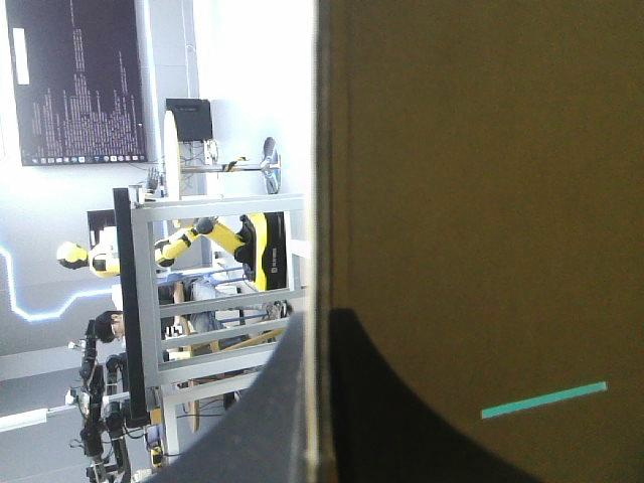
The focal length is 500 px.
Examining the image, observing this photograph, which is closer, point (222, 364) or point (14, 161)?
point (222, 364)

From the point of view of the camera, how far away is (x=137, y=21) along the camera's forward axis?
462.1 cm

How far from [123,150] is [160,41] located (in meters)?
1.081

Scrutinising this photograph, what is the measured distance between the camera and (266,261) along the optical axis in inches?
118.49

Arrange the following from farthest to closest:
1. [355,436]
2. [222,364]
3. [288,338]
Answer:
[222,364], [288,338], [355,436]

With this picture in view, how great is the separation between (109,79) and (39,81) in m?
0.559

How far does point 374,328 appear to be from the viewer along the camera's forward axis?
155 mm

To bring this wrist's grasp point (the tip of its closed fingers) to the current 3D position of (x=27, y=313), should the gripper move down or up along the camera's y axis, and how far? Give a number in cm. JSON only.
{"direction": "down", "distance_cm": 83.5}

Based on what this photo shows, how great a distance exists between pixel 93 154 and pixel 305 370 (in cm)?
501.1

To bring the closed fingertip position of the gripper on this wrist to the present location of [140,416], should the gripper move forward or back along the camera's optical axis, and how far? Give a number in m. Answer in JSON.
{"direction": "forward", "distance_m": 1.461}

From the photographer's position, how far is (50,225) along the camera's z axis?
178.15 inches

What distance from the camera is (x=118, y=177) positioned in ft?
15.440

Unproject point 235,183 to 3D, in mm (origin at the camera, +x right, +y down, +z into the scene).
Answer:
(-688, -279, 4173)

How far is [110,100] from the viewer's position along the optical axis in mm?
4617

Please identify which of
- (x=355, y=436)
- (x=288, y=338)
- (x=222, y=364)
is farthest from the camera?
(x=222, y=364)

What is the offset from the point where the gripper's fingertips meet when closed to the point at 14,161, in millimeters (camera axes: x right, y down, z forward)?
(-2647, -515, 4267)

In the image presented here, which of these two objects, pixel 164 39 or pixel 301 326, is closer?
pixel 301 326

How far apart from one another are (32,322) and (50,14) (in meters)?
2.722

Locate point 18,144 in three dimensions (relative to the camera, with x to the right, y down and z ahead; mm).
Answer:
(-2605, -632, 4379)

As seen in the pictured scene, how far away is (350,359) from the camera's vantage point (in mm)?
91

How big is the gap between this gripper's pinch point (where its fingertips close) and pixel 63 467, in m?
3.927

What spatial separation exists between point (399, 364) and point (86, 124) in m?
4.986

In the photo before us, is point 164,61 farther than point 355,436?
Yes

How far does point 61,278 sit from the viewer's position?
4581 mm

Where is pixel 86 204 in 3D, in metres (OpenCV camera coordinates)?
(-2.136, -0.111, 4.618)

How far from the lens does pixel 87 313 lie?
4669 millimetres

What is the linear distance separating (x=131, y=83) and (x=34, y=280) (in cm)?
199.2
